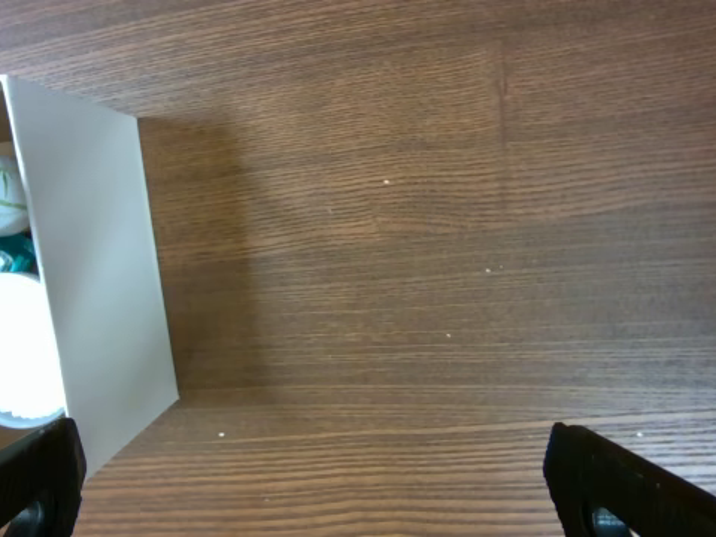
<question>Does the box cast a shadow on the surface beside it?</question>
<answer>Yes, it does.</answer>
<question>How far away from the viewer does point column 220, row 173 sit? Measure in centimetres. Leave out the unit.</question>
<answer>29.3</answer>
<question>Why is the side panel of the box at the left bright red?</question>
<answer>The box's side panel isn't red; it is white.</answer>
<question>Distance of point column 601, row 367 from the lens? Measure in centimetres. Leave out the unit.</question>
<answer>28.9</answer>
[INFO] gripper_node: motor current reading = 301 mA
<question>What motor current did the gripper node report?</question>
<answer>301 mA</answer>
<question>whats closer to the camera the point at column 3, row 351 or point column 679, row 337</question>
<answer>point at column 3, row 351</answer>
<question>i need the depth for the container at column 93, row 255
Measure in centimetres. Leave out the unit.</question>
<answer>23.5</answer>
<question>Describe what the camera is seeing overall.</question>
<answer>The view looks down on a brown wood-grain surface with a few small pale specks on it. A white-sided box is partly visible at the left edge with some items inside, including something round and white and something teal. Dark gripper fingers show at the two lower corners.</answer>
